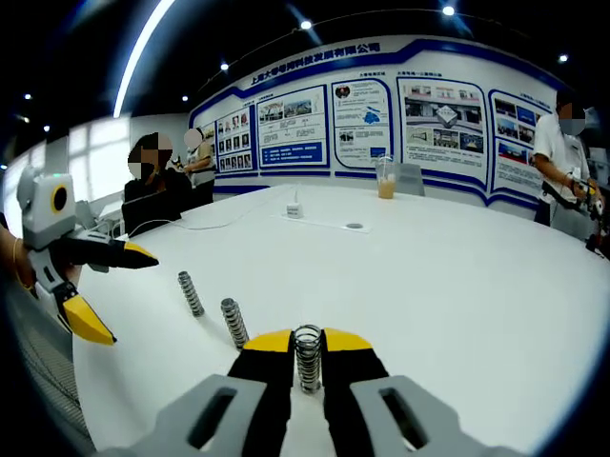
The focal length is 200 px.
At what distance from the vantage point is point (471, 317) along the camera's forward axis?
0.166 meters

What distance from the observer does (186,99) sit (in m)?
2.924

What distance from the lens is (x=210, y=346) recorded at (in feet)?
0.531

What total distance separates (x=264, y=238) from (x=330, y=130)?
6.994 feet

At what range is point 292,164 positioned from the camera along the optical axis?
8.506 ft

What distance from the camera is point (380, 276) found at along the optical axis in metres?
0.272

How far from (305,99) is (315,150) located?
2.347 ft

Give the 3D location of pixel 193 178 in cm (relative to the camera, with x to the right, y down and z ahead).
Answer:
(-143.5, -71.5, 215.2)

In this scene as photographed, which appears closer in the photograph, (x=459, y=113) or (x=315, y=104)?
(x=459, y=113)

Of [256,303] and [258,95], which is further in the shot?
[258,95]

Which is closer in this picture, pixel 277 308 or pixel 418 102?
pixel 277 308

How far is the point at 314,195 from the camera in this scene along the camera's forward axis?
2.842 feet

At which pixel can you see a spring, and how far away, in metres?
(307, 354), 0.100 metres

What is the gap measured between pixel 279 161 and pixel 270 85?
4.001 ft

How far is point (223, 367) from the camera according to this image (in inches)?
5.54

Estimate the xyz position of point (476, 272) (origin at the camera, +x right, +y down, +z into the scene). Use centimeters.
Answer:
(28.2, 6.3, 24.6)

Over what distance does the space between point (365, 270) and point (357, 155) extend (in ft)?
6.802

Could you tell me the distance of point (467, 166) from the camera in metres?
1.433
